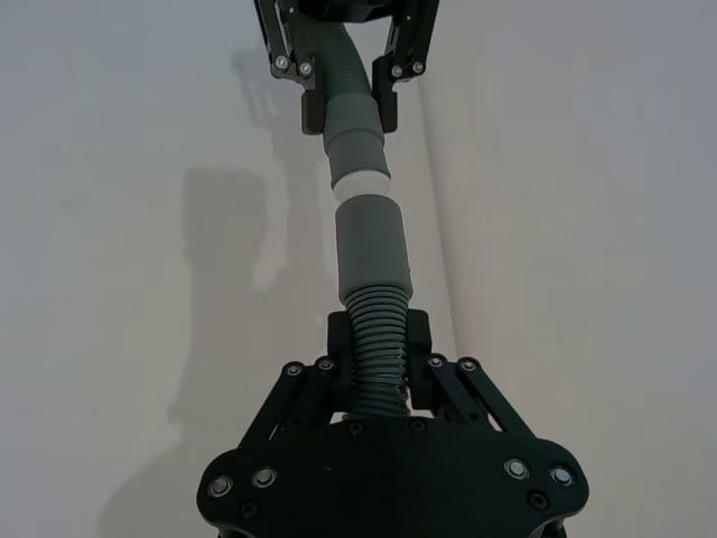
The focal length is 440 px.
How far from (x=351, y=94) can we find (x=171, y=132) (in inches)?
5.00

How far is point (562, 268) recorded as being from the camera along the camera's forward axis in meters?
0.350

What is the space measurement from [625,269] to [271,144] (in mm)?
268

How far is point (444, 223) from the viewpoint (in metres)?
0.386

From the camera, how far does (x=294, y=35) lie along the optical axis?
178mm

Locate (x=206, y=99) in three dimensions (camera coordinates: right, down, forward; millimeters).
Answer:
(-97, -107, 275)

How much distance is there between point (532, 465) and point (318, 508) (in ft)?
0.167

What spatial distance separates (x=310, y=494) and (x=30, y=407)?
0.548 ft

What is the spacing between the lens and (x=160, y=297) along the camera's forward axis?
0.234 meters

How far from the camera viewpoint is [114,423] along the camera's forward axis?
0.210 meters

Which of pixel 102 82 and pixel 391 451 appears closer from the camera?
pixel 391 451

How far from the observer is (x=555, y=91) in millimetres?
370

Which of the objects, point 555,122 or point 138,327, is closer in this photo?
point 138,327

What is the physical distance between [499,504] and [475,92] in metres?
0.410

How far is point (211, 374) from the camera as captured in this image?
0.788 feet

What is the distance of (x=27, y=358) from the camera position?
0.197 m

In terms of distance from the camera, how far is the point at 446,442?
0.110m

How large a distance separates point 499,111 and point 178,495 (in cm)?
38.8

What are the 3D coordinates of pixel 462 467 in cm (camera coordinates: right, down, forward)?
(2.4, 4.6, 10.2)

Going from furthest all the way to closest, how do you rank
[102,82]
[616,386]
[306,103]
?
[616,386]
[102,82]
[306,103]

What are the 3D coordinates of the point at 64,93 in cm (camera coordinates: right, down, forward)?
(-15.7, -9.3, 23.0)

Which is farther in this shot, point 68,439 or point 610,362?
point 610,362

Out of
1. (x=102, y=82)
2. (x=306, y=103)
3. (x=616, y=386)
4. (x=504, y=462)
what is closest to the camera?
(x=504, y=462)
